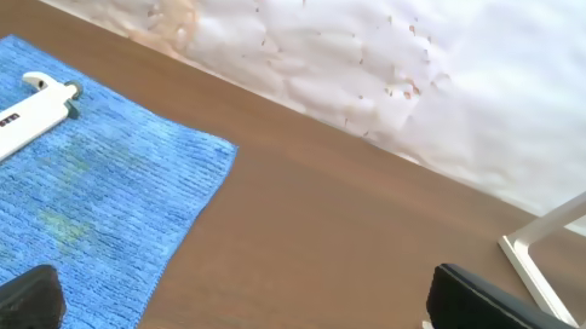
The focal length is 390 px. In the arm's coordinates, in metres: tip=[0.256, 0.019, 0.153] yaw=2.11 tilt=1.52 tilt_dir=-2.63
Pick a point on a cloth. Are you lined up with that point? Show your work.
Cloth: pixel (87, 205)
Where the gripper would land if it went straight down: below the picture
Offset right in the picture ≈ -0.070 m
Offset up in the picture ≈ 0.169 m
Picture right, in the arm's axes = (cos(yaw), sin(yaw)) = (cos(2.11), sin(2.11)) = (-0.513, 0.858)
Picture up, in the arm's axes = (-sin(yaw), cos(yaw)) = (-0.858, -0.513)
Move = offset right × picture right + offset up × picture up = -0.070 × (-0.513, 0.858) + 0.169 × (-0.858, -0.513) = (-0.109, -0.147) m
Goal = tip + move = (0.256, 0.019) + (-0.109, -0.147) = (0.147, -0.128) m
Length of the move = √((-0.109)² + (-0.147)²) = 0.183 m
Lined up (within 0.02 m)? 0.183 ≥ 0.02, so no
